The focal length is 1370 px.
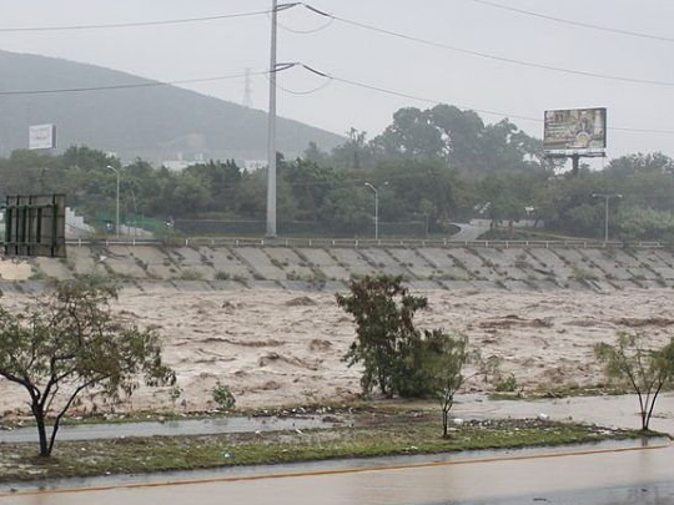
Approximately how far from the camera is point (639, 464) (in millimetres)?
31425

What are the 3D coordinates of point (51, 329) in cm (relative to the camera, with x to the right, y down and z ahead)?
(-627, 170, 2979)

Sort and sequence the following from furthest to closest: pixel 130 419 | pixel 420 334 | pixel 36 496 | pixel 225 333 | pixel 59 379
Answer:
pixel 225 333 > pixel 420 334 > pixel 130 419 > pixel 59 379 > pixel 36 496

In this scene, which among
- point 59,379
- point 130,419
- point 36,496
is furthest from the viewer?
point 130,419

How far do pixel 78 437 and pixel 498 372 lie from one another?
19.4 m

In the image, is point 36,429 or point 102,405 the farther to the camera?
point 102,405

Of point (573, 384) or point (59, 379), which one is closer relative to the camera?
point (59, 379)

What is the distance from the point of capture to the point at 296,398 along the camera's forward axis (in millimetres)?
45735

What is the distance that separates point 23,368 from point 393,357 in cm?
1853

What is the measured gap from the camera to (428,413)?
136 feet

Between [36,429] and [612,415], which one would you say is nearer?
[36,429]

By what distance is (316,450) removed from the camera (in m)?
31.0

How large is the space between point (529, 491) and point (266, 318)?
4819cm

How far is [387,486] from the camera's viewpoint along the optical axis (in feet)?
89.4

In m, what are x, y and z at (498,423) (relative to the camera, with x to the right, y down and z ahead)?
(4.47, 4.76, 38.54)

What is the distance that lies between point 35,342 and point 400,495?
8761mm

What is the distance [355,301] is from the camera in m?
44.8

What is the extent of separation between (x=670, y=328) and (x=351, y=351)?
127 ft

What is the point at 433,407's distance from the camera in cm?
4317

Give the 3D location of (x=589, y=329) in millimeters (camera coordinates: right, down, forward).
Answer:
(13957, 4333, 77778)

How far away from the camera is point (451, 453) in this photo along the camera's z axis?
32225mm

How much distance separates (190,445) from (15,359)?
496 cm

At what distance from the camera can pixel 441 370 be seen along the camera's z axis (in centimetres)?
3573
